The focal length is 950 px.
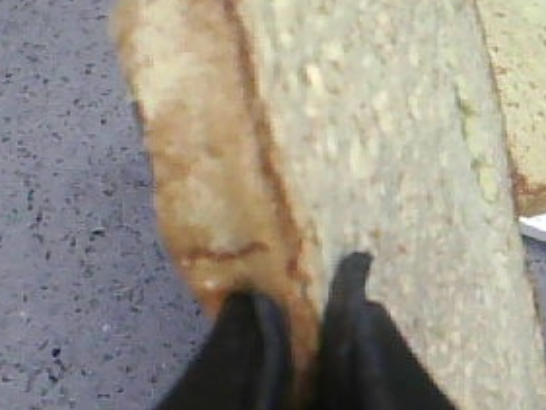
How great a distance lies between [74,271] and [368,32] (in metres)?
0.193

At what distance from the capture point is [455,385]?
14.8 centimetres

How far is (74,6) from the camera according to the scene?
358mm

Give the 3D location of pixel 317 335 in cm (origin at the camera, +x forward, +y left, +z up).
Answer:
(11.2, -0.5, -1.5)

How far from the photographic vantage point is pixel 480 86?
0.175m

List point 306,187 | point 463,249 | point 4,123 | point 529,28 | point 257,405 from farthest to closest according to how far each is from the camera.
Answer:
point 529,28 → point 4,123 → point 463,249 → point 306,187 → point 257,405

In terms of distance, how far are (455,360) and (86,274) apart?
0.181 m

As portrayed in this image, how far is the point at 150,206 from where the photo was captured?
12.74 inches

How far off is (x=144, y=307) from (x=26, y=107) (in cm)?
8.5

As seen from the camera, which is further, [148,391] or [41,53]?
[41,53]

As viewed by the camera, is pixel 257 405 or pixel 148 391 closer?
pixel 257 405

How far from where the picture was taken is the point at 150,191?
32.7cm

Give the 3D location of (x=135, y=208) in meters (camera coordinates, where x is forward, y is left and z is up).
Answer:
(0.321, 0.046, -0.001)

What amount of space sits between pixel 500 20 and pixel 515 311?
0.205 meters

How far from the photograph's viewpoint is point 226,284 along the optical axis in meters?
0.113

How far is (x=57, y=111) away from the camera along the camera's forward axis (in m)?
0.335

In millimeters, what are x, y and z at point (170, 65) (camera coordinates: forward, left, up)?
(110, 12, 16)

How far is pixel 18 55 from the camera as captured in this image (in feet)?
1.127

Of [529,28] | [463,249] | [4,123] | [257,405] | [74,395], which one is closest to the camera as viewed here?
[257,405]

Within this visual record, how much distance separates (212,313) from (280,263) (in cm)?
1.2

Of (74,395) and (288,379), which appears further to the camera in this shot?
(74,395)

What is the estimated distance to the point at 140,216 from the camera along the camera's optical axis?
32.1 cm

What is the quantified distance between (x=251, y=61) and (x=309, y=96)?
0.042 ft
